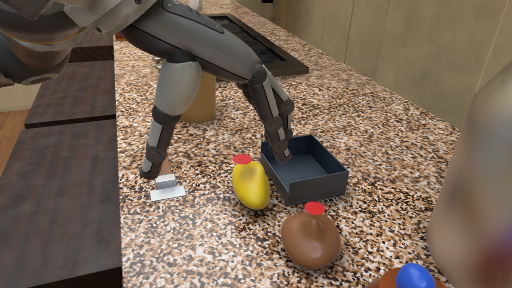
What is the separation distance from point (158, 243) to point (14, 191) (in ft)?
1.729

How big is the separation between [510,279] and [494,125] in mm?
176

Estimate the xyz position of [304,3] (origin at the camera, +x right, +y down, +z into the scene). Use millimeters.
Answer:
(366, -1059, 2752)

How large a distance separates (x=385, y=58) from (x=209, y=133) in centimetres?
146.6

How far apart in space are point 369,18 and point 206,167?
1707 mm

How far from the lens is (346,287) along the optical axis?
474 millimetres

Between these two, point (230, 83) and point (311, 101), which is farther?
point (230, 83)

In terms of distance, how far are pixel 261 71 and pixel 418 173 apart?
1.900 feet

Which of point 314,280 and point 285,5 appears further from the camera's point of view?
point 285,5

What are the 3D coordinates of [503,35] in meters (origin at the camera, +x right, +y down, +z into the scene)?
(0.908, -0.398, 1.340)

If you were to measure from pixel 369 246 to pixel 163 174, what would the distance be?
368 mm

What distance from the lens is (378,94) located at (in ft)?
3.491

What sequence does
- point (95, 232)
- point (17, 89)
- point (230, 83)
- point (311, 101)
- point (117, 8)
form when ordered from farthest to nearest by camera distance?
point (17, 89) → point (230, 83) → point (311, 101) → point (95, 232) → point (117, 8)

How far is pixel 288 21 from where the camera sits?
3.062m

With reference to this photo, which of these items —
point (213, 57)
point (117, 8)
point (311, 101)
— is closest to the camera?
point (117, 8)

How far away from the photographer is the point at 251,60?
0.230 m

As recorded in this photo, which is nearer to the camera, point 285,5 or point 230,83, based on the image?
point 230,83

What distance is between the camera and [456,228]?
46.6cm

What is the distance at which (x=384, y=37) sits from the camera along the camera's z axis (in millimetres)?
1956

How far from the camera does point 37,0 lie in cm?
13.1

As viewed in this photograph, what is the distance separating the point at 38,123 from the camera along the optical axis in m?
1.156

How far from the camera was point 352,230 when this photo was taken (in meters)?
0.567

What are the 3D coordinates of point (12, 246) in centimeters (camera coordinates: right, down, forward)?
(-46.9, 19.7, 70.3)
